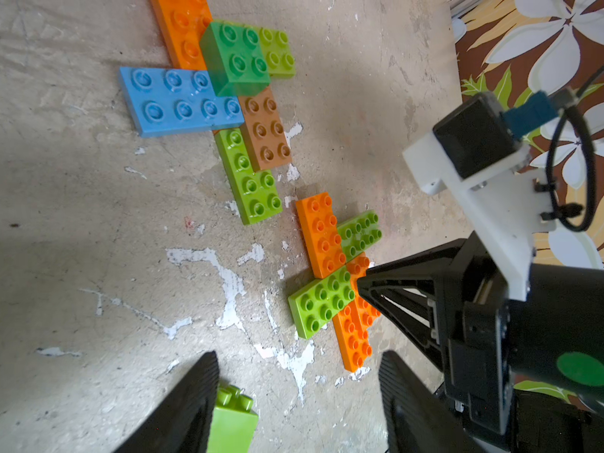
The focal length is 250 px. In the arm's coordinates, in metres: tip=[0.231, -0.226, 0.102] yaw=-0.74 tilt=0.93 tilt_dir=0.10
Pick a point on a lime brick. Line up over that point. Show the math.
Lime brick: at (254, 186)
Spot straight below the gripper: (206, 326)
Error right in the image ≈ 0.022 m
Error up in the image ≈ 0.088 m
Image right, in the arm's axes = (cos(yaw), sin(yaw)) = (cos(-0.74), sin(-0.74)) = (0.738, -0.674)
Image up, in the arm's axes = (-sin(yaw), cos(yaw)) = (0.674, 0.738)
Move = error right · image right + error up · image up = 0.022 · (0.738, -0.674) + 0.088 · (0.674, 0.738) = (0.076, 0.050) m
Target = tip + move = (0.231, -0.226) + (0.076, 0.050) = (0.307, -0.176) m
Distance to move = √(0.076² + 0.050²) = 0.091 m
Lined up before the move (within 0.02 m)? 0.091 ≥ 0.02, so no
